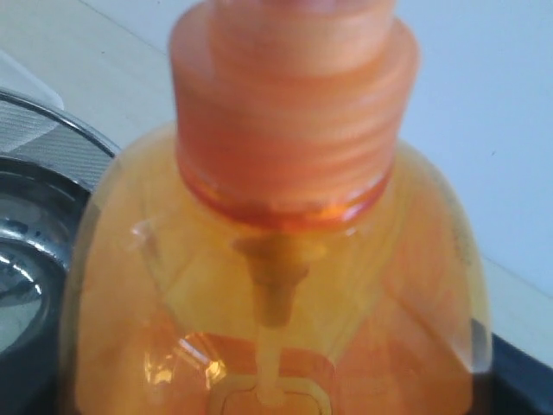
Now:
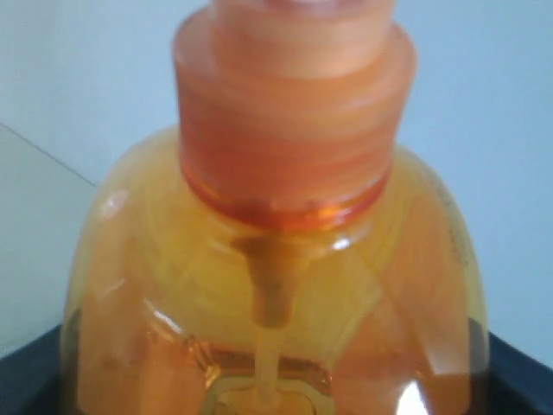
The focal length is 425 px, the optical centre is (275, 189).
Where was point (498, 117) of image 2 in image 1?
out of view
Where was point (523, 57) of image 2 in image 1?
out of view
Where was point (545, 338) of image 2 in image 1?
[475, 21]
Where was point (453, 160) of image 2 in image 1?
out of view
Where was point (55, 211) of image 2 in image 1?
out of view
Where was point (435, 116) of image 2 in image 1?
out of view
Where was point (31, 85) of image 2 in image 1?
out of view
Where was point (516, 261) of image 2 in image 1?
out of view
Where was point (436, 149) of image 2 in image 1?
out of view
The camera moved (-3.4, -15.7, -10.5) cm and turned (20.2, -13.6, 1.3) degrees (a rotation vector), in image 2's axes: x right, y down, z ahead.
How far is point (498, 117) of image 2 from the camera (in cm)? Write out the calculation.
Same point in image 1: out of view, so can't triangulate
Estimated depth: about 36.4 cm
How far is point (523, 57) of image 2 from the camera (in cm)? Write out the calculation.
Same point in image 1: out of view, so can't triangulate
Estimated depth: about 34.1 cm
